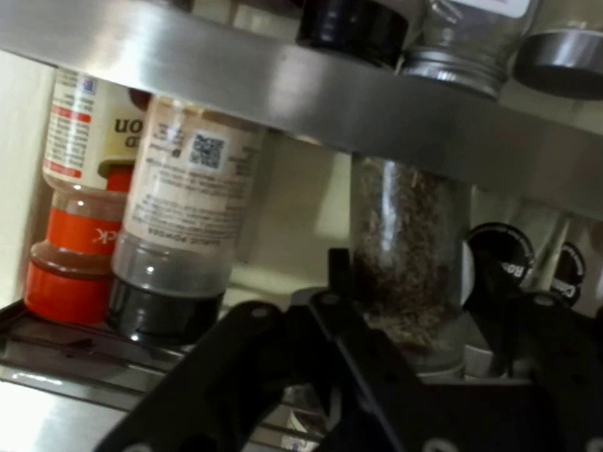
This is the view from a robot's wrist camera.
1. Distance from camera: which is greater, the point at <443, 56> or the point at <156, 61>?
the point at <443, 56>
2. Is the distance from the camera to the point at <4, 103> greater than the distance to the steel shelf rail located at <293, 84>?
yep
3. How far does the camera sit from the point at <388, 226>? Measure in centimetres.
14.9 centimetres
4. Report the depth value at the point at <339, 387>. Measure in centimetres.
10.3 centimetres
5. How much distance separates the camera from the point at <248, 102>? Measure in centimetres.
13.9 centimetres
6. From the camera, how far is the point at <173, 425>? Measure in centimetres.
8.3 centimetres
7. How far is the steel shelf rail located at <293, 84> away from the point at <443, 56>? Measure in centimetres.
7.0 centimetres
